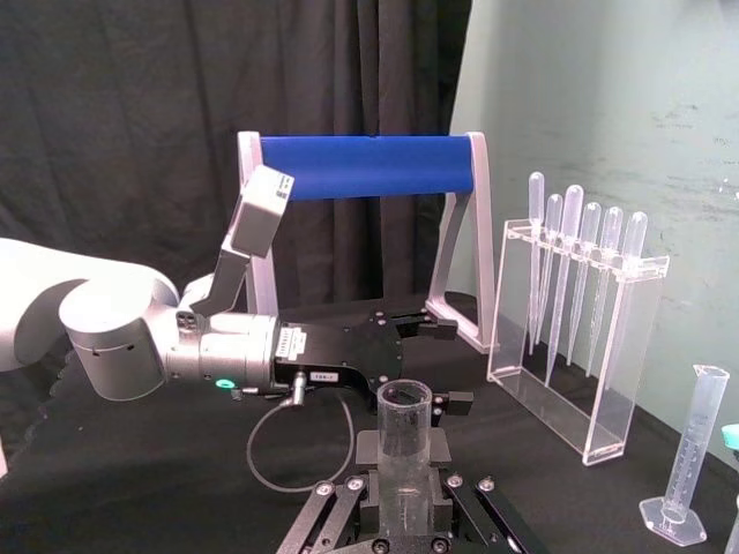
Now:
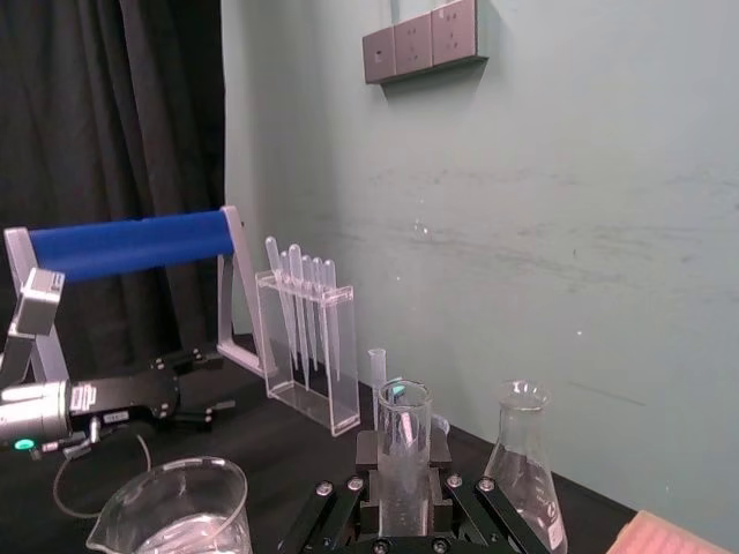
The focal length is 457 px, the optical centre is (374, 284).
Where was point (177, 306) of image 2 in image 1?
[385, 248]
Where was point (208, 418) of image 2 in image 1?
[437, 409]
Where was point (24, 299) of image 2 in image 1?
[243, 204]
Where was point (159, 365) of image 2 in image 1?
[380, 320]
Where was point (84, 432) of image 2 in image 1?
[287, 386]
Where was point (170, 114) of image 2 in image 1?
[413, 26]
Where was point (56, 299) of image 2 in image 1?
[279, 211]
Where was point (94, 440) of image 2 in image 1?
[297, 401]
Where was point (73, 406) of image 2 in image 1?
[279, 352]
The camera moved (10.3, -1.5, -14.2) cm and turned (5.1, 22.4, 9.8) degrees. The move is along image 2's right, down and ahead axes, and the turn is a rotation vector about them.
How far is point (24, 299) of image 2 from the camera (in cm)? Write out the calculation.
Match in image 1: (243, 204)
Lens distortion: small
Corrected for the turn = (243, 204) rotated by (-5.1, -22.4, -9.8) degrees = (4, 278)
Shift in y = 278 - 299 = -21 px
Pixels from centre = 278 - 284 = -6 px
Depth = (focal length · move down - pixels from centre · move ahead) / shift = (457 · (-1.5) - (-6) · (-14.2)) / (-21) = (-685.5 - 85.2) / (-21) = -770.7 / (-21) = 36.7 cm
